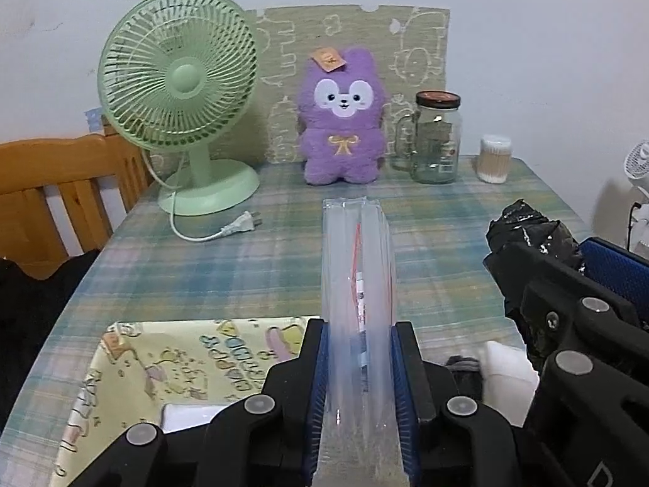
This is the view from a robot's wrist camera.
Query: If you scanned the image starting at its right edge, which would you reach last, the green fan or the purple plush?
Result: the green fan
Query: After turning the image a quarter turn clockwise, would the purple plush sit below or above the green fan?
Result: below
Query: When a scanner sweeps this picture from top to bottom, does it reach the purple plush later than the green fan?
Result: yes
